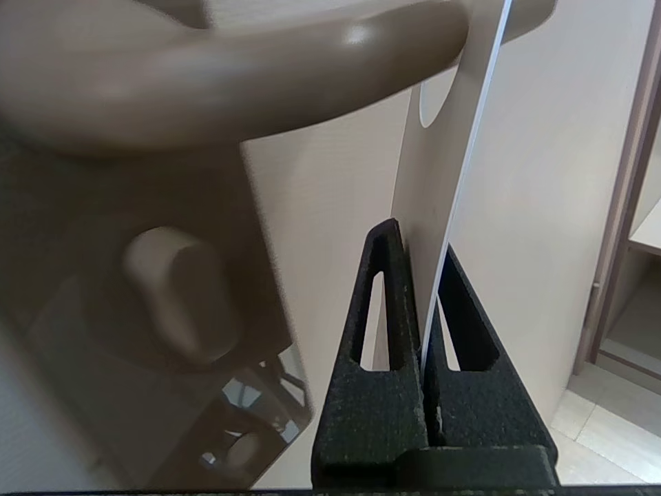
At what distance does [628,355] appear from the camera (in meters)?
1.074

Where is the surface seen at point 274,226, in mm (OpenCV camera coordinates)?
(-23, -9, 196)

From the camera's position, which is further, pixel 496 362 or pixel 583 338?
pixel 583 338

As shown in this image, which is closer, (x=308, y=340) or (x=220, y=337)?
(x=220, y=337)

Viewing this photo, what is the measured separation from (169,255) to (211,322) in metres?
0.025

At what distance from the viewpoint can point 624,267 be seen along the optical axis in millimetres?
972

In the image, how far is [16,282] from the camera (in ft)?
0.381

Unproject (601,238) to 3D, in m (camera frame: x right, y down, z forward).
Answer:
(0.547, -0.021, 0.868)

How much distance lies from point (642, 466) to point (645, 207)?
0.562m

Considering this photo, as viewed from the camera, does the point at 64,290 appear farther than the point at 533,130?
No

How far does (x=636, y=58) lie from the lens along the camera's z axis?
26.00 inches

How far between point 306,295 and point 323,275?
1.3 centimetres

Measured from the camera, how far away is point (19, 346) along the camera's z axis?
0.125 meters

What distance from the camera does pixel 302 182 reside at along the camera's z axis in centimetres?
20.1

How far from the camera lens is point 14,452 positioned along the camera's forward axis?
14.0 cm

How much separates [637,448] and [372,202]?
42.61 inches

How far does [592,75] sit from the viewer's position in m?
0.505

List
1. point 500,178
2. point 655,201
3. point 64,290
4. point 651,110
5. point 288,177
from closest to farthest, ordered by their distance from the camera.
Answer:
point 64,290
point 288,177
point 500,178
point 651,110
point 655,201

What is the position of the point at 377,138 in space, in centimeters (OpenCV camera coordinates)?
(2.5, -5.7, 23.1)

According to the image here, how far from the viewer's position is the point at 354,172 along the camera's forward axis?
225 millimetres

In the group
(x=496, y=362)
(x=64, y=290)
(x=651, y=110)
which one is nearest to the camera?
(x=496, y=362)

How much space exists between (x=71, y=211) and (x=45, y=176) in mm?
10

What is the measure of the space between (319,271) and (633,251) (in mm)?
1014
